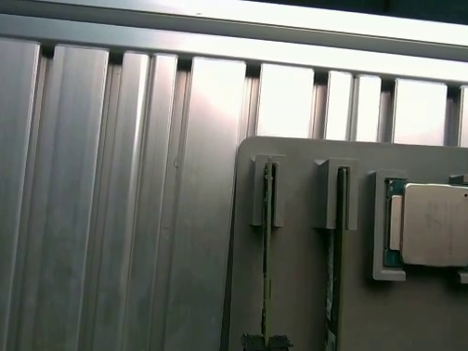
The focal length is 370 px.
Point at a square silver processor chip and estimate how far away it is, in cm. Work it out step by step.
Pixel: (437, 224)
Edges: (436, 265), (439, 184)
Span in the image = sqrt((439 - 436)^2 + (265 - 184)^2) = 81 px
True span: about 4.3 cm
Distance from the camera = focal length * true span / span in the image = 370 * 4.3 / 81 = 19.6 cm
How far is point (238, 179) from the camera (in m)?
0.207
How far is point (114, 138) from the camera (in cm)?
20.9
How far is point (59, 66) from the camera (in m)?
0.209
